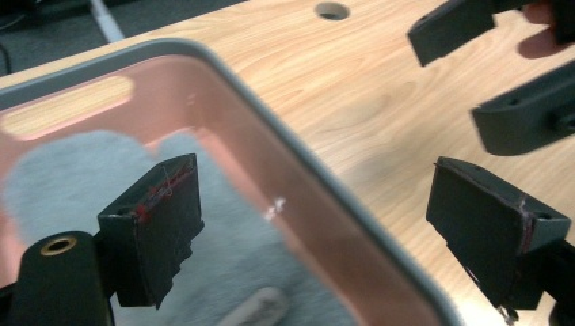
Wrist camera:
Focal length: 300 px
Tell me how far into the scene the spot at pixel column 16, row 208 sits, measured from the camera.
The spot at pixel column 16, row 208 lies at roughly 0.153m from the camera.
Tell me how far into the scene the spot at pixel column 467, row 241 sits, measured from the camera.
The spot at pixel column 467, row 241 lies at roughly 0.081m from the camera.
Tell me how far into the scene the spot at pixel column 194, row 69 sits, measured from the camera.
The spot at pixel column 194, row 69 lies at roughly 0.226m from the camera.
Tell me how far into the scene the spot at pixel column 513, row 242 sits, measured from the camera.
The spot at pixel column 513, row 242 lies at roughly 0.066m from the camera.
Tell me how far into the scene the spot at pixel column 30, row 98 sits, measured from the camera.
The spot at pixel column 30, row 98 lies at roughly 0.183m from the camera.
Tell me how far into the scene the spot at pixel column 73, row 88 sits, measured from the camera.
The spot at pixel column 73, row 88 lies at roughly 0.195m from the camera.
